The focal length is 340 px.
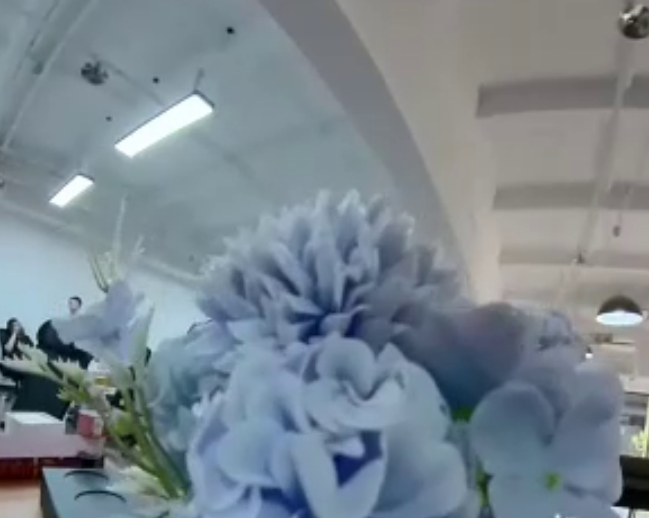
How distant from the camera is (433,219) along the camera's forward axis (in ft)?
7.104

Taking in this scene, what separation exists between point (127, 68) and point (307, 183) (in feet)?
8.773

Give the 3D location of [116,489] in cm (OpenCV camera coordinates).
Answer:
(-35.6, 37.2, 42.8)

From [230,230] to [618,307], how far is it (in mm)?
6156

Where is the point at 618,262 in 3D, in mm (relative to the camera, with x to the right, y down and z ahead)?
(4332, -168, 4277)

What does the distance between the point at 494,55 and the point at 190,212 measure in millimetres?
5155

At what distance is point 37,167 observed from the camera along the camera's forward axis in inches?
171.52

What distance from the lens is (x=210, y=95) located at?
11.367 ft

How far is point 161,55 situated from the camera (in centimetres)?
292.7

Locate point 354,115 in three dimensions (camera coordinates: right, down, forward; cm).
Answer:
(13.0, -61.4, 146.6)

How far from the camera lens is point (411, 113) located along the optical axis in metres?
1.556

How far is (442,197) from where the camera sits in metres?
2.000

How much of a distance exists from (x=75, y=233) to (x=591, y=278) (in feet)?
28.152

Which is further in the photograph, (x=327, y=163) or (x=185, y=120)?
(x=327, y=163)

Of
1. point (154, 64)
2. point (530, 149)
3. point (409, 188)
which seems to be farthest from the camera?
point (530, 149)

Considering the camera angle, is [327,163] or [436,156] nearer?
[436,156]

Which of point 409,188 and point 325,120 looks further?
point 325,120

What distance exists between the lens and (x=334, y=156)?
431.7 centimetres

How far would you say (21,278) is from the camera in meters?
4.188

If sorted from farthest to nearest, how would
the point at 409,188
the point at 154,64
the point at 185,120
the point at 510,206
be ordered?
the point at 510,206, the point at 154,64, the point at 185,120, the point at 409,188

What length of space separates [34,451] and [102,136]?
464.0 cm

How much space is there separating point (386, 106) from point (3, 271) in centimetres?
564.0

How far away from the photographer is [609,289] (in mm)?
5009
